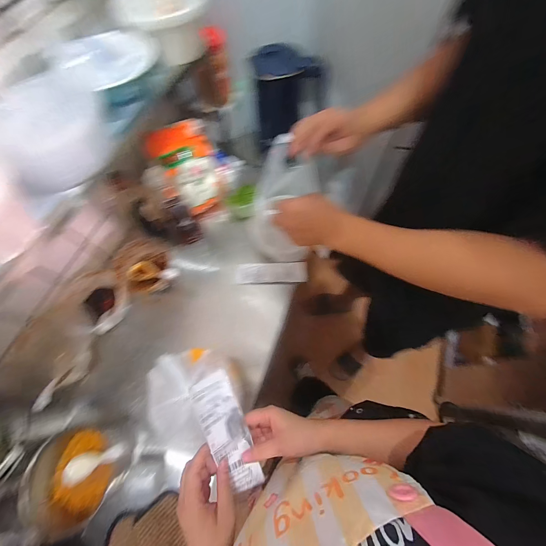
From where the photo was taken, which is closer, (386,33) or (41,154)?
(41,154)

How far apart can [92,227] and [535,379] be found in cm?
155.6

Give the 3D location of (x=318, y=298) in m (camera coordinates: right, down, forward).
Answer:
(0.237, 0.136, 1.339)

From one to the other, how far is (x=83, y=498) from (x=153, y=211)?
0.608 m

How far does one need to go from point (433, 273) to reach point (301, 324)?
3.423ft

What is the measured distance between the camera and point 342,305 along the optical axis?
1.334 meters

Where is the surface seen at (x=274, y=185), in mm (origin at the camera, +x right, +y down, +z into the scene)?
(4, -203, 592)

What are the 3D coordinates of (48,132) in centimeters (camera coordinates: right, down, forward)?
(-38.4, -24.1, 43.7)

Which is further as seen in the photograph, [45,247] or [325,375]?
[325,375]

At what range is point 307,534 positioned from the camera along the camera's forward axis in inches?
9.65

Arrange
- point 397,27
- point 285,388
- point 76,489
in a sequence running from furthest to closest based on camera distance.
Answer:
1. point 285,388
2. point 397,27
3. point 76,489

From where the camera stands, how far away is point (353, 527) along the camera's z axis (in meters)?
0.226

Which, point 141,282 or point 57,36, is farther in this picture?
point 141,282

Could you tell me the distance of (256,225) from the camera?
2.093 ft

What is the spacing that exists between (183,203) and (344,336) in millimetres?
1028

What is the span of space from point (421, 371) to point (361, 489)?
1281 millimetres

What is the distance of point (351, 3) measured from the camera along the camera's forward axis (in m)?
0.547

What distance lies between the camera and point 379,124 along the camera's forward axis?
0.467 metres

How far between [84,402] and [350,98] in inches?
37.96

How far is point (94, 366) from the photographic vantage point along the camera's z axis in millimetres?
582

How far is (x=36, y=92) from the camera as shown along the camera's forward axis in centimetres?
44.2

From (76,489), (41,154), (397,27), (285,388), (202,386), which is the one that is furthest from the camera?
(285,388)

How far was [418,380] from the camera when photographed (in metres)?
1.297
